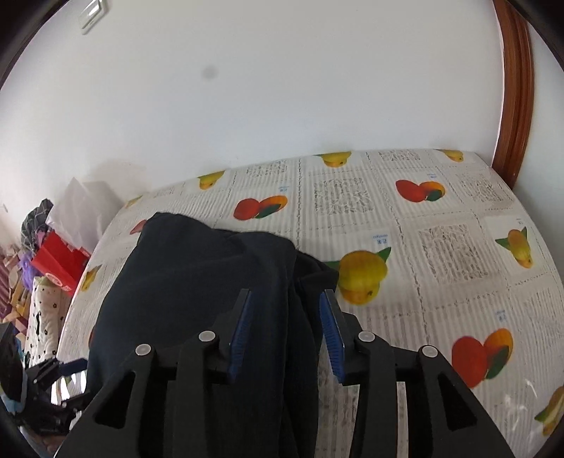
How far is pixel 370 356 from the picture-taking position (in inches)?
2.59

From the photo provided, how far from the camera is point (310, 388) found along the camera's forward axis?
0.127 m

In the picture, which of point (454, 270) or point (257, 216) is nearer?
point (454, 270)

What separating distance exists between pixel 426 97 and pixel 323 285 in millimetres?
370

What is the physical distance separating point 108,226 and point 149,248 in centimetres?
34.5

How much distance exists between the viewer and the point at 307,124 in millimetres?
340

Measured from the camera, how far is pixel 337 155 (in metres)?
0.362

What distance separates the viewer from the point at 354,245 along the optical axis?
0.234m

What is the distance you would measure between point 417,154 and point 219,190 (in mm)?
375

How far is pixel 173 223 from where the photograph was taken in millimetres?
259

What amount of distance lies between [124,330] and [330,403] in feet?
0.702

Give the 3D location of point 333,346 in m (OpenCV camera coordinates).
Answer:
(0.021, 0.046, 0.083)

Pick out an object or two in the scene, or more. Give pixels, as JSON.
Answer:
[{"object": "red shopping bag", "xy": [58, 260]}]

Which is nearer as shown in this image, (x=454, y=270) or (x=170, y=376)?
(x=170, y=376)

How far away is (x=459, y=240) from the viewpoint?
0.650ft

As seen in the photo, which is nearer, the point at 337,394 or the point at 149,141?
the point at 337,394

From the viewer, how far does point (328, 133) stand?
348mm

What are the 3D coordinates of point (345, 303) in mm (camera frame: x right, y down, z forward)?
(57, 60, 194)
